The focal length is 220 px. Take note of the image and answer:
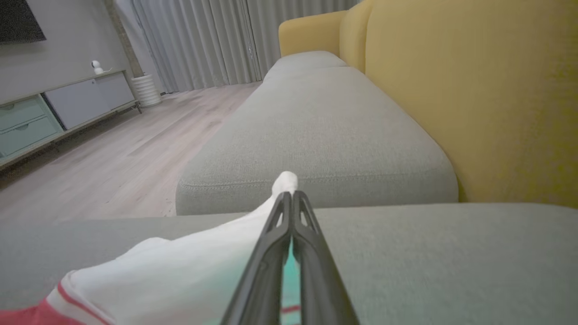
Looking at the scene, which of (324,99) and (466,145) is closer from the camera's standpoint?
(466,145)

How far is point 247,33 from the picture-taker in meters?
2.98

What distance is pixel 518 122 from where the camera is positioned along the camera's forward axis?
301 millimetres

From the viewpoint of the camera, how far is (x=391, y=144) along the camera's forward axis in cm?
42.1

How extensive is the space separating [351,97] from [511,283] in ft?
1.99

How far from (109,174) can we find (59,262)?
4.489ft

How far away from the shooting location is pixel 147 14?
295.4 centimetres

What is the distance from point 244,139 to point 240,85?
3.08 m

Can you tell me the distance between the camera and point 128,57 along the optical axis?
2.66 m

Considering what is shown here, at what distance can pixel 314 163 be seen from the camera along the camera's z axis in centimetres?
40.9

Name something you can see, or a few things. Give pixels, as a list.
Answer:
- white sleeve (189, 266)

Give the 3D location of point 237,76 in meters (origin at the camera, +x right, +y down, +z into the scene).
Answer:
(-0.768, -1.546, 3.301)

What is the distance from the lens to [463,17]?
374 mm

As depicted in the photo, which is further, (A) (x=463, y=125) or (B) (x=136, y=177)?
(B) (x=136, y=177)

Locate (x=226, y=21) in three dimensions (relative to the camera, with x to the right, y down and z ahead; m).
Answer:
(-0.830, -2.121, 2.913)

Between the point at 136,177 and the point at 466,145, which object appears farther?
the point at 136,177

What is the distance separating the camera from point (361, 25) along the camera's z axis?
120.6 centimetres

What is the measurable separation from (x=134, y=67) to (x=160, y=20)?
0.84 metres
